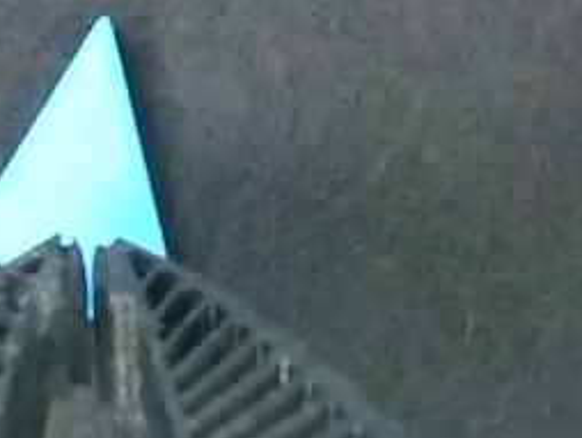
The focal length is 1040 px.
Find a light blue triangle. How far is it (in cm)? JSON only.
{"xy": [74, 170], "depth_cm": 14.0}
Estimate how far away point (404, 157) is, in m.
0.148
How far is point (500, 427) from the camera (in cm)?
14.9
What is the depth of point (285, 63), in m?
0.146
